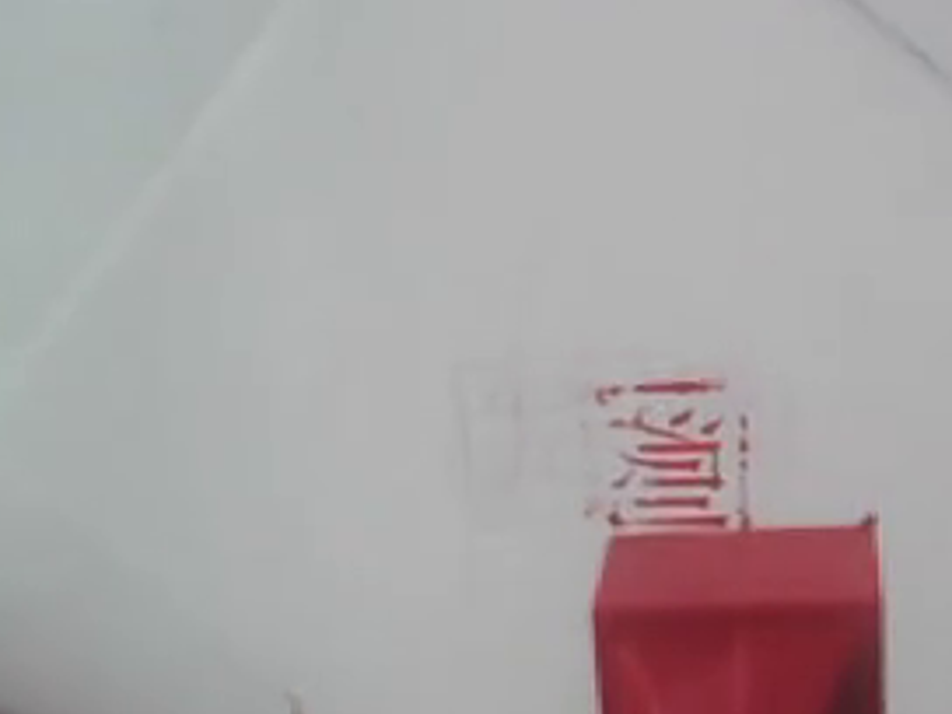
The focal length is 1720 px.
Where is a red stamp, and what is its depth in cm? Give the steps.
Pixel: (670, 432)
Opposite edges: (600, 455), (747, 455)
Span in the image = 747 − 600 = 147 px
Physical span ≈ 1.8 cm
Depth = focal length × physical span ÷ span in the image = 1720 × 1.8 ÷ 147 = 21.1 cm
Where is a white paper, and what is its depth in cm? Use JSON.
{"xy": [554, 152], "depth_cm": 20.0}
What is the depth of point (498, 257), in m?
0.20
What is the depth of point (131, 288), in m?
0.21
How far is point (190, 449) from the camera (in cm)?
21.1
